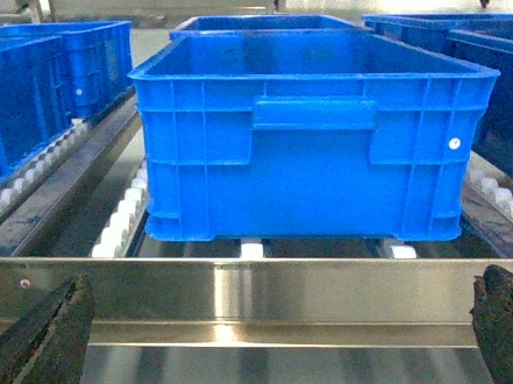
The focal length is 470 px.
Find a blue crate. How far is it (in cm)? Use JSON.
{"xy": [293, 133], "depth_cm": 41.2}
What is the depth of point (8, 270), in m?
0.416
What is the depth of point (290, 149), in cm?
41.9
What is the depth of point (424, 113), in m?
0.406
